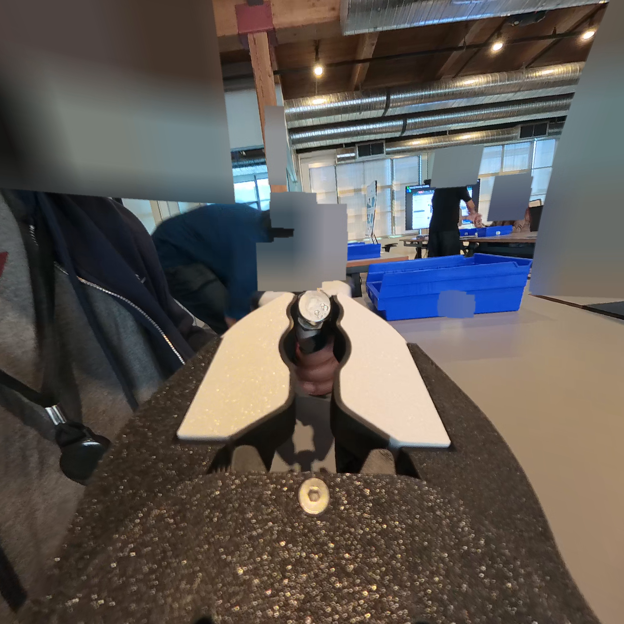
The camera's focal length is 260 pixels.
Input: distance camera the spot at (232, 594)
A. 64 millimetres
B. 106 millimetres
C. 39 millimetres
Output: C.
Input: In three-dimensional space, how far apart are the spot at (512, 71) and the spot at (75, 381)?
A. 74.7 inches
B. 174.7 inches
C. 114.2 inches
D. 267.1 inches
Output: D.
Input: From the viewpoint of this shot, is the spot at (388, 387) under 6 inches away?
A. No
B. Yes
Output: B.
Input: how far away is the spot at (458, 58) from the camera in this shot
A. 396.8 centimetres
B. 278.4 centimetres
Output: A.
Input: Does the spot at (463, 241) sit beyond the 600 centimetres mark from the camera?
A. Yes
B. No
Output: B.
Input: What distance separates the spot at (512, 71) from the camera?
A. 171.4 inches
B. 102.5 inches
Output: A.
